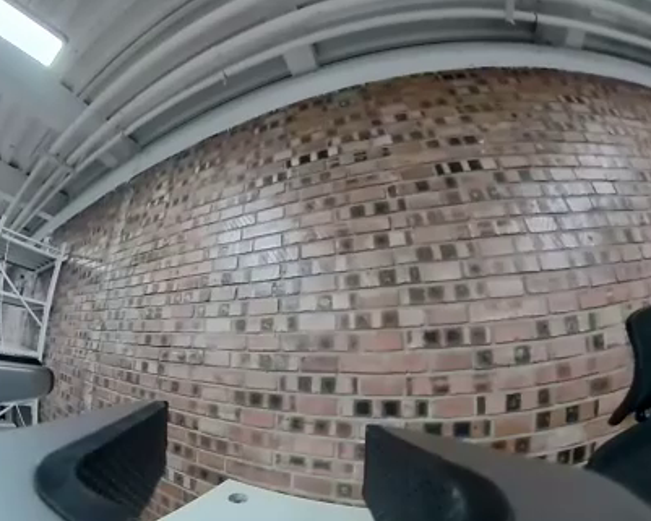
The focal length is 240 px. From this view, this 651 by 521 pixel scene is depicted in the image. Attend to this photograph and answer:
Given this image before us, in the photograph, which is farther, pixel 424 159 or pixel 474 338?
pixel 424 159

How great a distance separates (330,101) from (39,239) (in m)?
3.526

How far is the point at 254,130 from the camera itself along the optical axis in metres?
1.119

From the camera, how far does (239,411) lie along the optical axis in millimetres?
641

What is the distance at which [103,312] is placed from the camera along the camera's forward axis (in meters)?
0.944

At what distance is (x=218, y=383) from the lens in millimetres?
689

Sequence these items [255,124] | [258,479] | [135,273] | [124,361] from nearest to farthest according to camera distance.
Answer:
[258,479]
[124,361]
[135,273]
[255,124]

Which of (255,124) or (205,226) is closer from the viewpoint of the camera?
(205,226)

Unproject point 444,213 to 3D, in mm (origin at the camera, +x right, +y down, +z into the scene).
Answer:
(366, -146, 750)

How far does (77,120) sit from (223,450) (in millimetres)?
2011

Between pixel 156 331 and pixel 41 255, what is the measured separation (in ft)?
5.440

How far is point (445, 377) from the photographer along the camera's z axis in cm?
58.2

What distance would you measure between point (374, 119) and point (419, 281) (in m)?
0.684

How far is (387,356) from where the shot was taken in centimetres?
63.3

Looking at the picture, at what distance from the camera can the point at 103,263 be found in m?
1.091

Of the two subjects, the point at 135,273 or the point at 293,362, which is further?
the point at 135,273

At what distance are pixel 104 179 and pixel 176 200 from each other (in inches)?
48.28

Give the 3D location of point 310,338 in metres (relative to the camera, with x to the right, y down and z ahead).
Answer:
(-0.038, 0.228, 0.694)

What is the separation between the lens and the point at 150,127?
1.482 metres

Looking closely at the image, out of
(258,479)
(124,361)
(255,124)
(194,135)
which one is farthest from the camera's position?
(194,135)

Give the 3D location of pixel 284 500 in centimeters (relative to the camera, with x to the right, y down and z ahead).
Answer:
(-7.3, 65.5, 48.1)

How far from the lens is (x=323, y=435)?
1.894 ft

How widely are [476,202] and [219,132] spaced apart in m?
1.243
